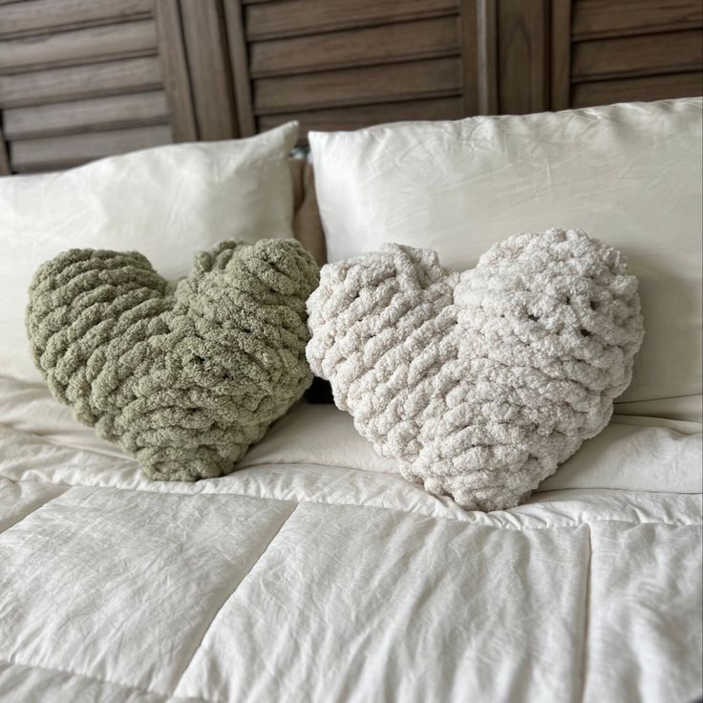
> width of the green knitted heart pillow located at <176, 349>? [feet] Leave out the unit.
1.1
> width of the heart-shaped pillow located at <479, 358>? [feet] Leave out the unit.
1.2
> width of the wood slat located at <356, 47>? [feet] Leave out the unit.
0.2
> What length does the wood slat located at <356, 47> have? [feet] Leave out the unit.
1.1
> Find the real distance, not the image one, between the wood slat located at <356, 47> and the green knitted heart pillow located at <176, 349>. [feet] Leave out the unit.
2.0
